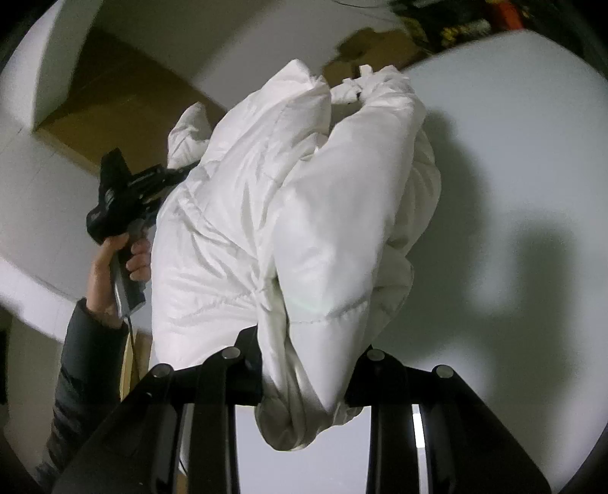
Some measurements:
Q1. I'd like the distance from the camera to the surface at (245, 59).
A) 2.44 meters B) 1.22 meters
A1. B

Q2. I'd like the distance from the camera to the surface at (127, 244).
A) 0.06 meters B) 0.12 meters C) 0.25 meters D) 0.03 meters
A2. C

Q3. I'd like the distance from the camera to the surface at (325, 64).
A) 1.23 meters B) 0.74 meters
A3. A

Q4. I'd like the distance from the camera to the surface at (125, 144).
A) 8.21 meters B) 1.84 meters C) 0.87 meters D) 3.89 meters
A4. C

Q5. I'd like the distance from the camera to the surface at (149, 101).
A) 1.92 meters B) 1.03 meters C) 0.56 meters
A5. B

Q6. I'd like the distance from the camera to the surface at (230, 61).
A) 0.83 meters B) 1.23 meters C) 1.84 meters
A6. B

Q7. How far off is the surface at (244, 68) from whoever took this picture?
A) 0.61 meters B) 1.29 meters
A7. B

